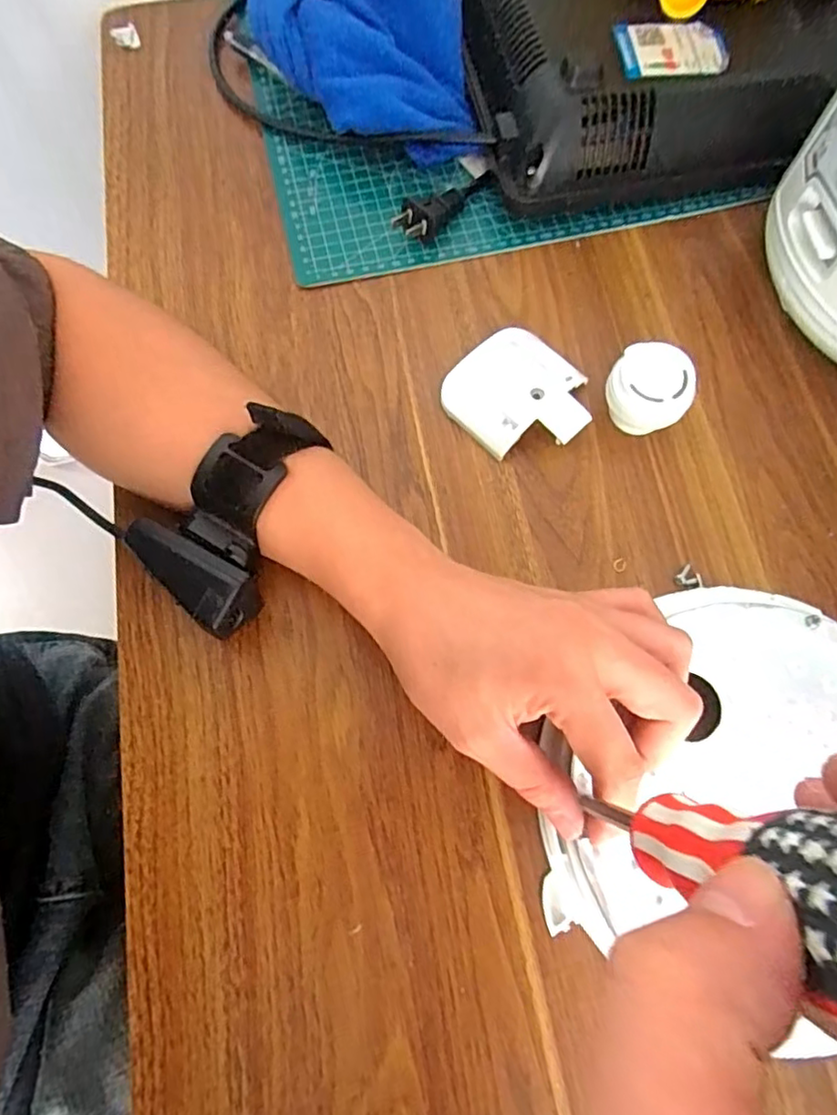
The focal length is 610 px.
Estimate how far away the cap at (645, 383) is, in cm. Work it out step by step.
Edges: (646, 341), (646, 436)
Actual span: about 5.2 cm
Span in the image = 436 - 341 = 95 px
Distance = focal length * actual span / span in the image = 610 * 5.2 / 95 = 33.4 cm
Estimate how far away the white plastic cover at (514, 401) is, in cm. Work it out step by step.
Edges: (469, 352), (569, 442)
Actual span: about 7.7 cm
Span in the image = sqrt((569 - 469)^2 + (442 - 352)^2) = 135 px
Distance = focal length * actual span / span in the image = 610 * 7.7 / 135 = 34.8 cm
